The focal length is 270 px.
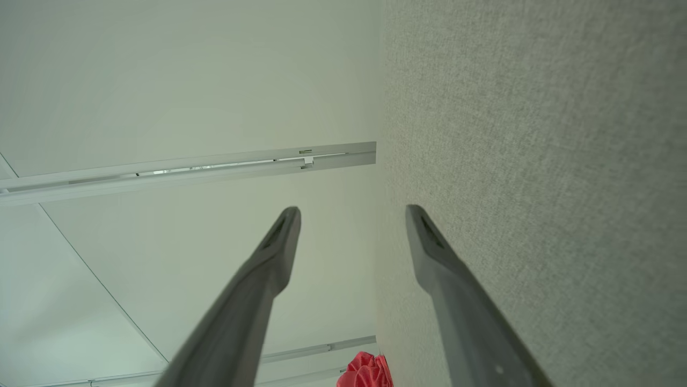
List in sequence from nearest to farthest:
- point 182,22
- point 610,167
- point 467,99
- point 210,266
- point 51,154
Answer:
1. point 610,167
2. point 467,99
3. point 182,22
4. point 51,154
5. point 210,266

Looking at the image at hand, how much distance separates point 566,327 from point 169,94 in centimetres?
78.3

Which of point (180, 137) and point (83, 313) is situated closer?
point (180, 137)

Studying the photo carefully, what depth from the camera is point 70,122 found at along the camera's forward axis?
0.62m

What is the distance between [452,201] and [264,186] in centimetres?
67.9

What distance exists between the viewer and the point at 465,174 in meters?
0.17

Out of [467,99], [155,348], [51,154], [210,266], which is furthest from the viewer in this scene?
[155,348]

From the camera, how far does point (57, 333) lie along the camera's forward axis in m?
0.97

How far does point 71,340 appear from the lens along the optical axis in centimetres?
100.6

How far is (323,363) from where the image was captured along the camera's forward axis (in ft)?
4.17

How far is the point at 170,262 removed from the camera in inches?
34.83

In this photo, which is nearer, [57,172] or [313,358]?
[57,172]

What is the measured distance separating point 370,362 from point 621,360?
59.7 centimetres

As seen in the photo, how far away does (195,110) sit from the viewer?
2.131ft

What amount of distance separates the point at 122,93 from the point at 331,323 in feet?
3.72

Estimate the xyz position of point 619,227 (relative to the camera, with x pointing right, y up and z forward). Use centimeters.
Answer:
(9.8, -1.2, 9.0)

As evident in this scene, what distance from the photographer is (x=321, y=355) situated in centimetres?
130.4

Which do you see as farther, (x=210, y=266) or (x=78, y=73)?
(x=210, y=266)

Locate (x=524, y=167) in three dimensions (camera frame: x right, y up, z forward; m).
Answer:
(0.088, 0.013, 0.128)

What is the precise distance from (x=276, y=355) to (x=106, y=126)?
1.20 meters

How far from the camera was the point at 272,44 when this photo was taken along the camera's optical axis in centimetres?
59.5

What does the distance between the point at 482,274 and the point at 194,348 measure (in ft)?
0.55

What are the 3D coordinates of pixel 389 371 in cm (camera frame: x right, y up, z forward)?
(8.6, -33.3, 48.8)
